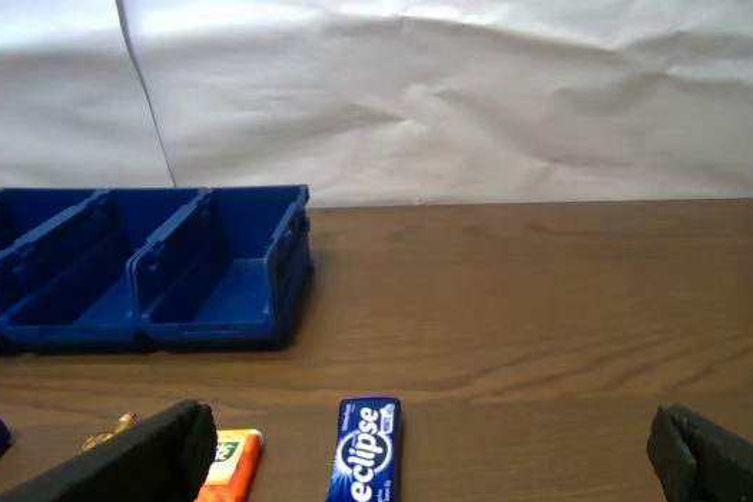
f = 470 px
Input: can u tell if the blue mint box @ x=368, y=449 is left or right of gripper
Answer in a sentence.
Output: Measured against the claw, the blue mint box @ x=368, y=449 lies left.
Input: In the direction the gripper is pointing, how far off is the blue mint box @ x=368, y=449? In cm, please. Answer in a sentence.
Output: The along-axis distance from the fingertips to the blue mint box @ x=368, y=449 works out to 10.8 cm.
